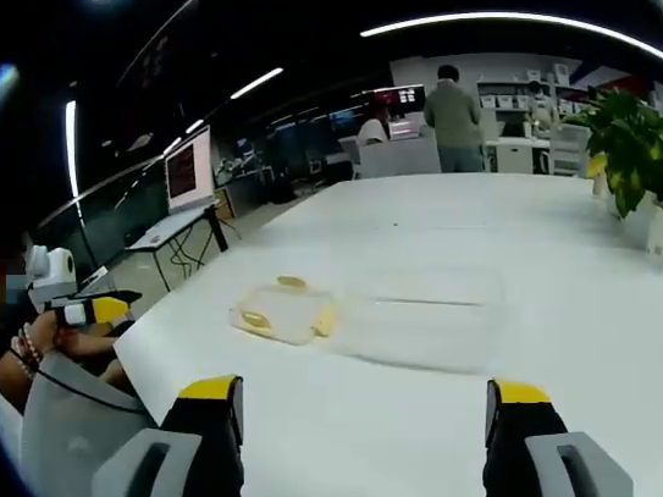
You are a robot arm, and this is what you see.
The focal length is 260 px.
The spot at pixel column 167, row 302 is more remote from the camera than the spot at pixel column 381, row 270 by 0.13 m.
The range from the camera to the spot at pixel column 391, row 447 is 0.16 m.
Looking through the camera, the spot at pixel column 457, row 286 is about 0.33 m away.
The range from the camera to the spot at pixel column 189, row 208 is 0.80 m.
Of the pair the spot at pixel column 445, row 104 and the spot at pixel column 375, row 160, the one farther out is the spot at pixel column 445, row 104.
